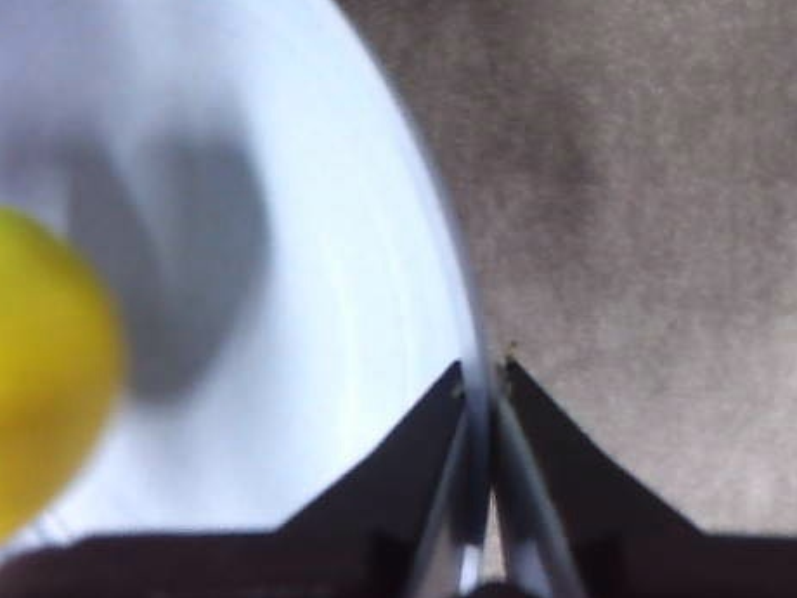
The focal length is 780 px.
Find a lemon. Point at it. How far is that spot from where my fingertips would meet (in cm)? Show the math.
Where the fingertips would meet: at (489, 417), depth ≈ 12.3 cm
Lemon: at (21, 335), depth ≈ 15.1 cm
Ahead = object depth - fingertip depth = 15.1 - 12.3 = 2.8 cm
Right of the fingertips ≈ -9.0 cm
Down from the fingertips ≈ -0.9 cm
Distance = √(ahead² + right² + down²) = √(2.8² + (-9.0)² + (-0.9)²) = 9.5 cm
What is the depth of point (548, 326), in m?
0.23
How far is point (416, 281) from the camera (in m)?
0.14
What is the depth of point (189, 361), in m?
0.18
